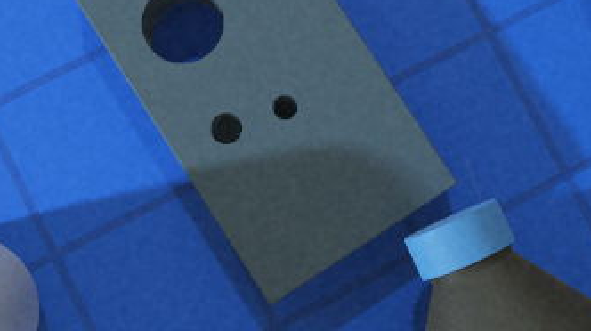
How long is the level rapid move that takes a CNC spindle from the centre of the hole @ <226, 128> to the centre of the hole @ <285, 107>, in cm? 2.0
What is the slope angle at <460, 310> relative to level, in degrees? 48
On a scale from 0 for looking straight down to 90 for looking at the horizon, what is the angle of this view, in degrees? 4
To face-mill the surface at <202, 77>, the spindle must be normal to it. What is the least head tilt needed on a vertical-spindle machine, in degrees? 0
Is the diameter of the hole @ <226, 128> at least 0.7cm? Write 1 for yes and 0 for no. 1
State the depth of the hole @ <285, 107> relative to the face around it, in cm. 1.4
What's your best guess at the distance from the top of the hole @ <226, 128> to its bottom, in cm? 1.1
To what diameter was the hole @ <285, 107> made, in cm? 0.8
